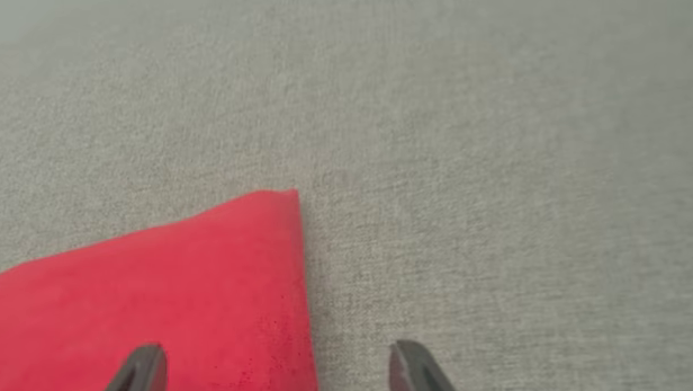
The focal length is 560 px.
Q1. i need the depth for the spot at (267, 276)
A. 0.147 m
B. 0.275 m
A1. A

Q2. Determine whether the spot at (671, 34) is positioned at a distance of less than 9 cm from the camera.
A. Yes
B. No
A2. B

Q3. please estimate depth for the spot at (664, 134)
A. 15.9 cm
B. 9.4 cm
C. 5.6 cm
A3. A

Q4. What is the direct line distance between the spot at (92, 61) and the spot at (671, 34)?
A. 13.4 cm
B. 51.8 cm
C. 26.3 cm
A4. C

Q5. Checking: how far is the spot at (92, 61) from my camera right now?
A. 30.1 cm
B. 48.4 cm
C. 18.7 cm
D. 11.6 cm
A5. A

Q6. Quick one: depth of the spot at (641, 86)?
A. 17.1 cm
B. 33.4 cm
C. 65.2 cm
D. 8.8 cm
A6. A

